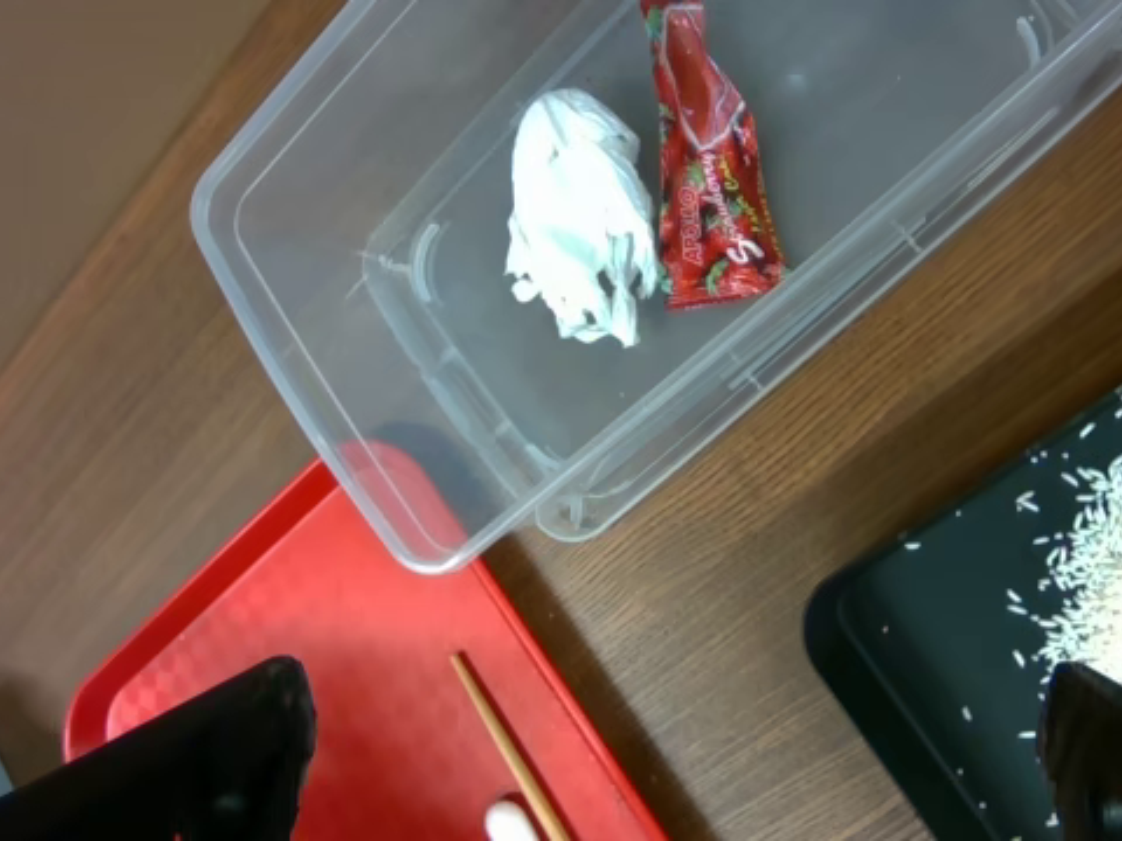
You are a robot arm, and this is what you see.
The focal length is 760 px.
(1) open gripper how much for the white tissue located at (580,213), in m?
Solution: 0.061 m
